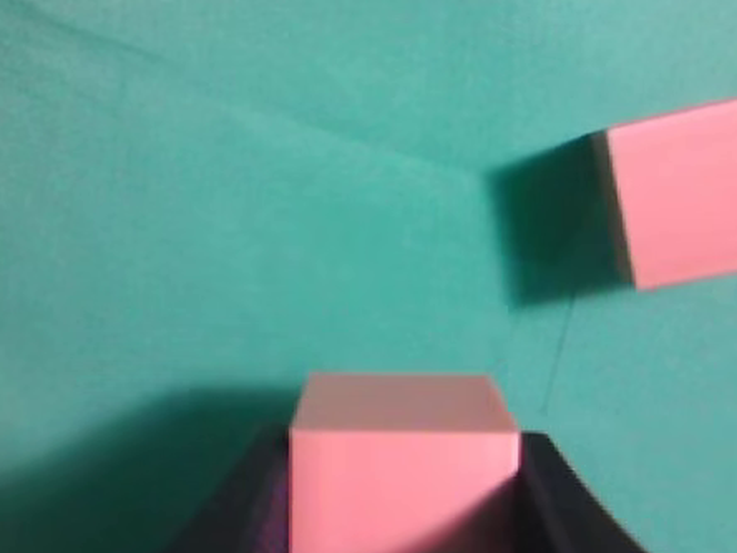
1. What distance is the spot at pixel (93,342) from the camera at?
7.9 inches
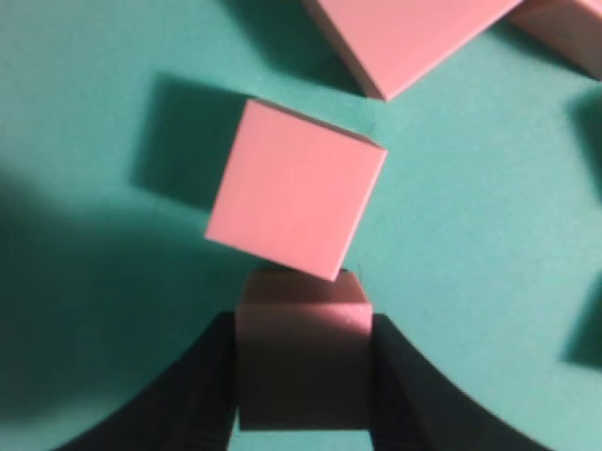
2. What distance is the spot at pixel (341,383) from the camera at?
4.1 inches
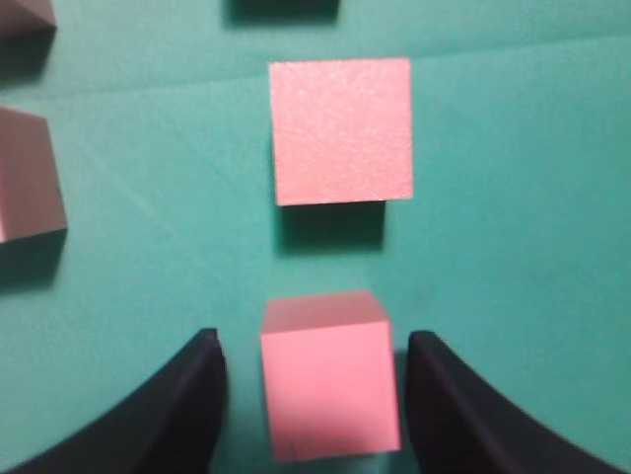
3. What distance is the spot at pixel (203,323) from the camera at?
5.5 inches
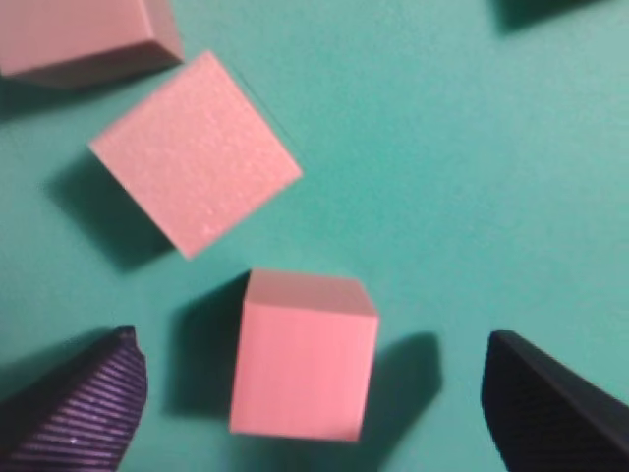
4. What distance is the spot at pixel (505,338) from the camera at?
4.3 inches
